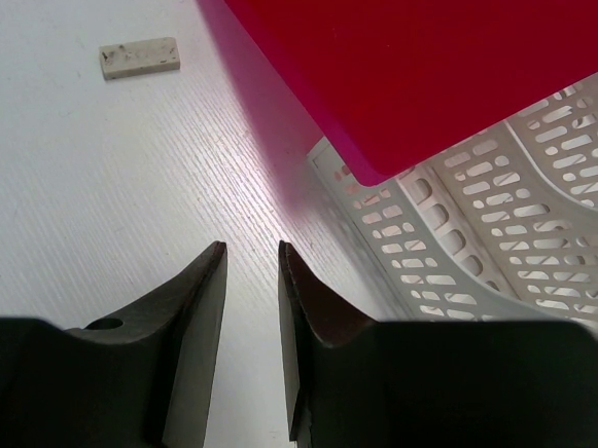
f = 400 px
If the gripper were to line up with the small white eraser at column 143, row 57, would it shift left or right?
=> left
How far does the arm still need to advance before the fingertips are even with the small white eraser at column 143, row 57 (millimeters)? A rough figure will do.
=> approximately 182 millimeters
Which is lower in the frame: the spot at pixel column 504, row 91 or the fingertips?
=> the fingertips
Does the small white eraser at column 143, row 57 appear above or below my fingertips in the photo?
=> above
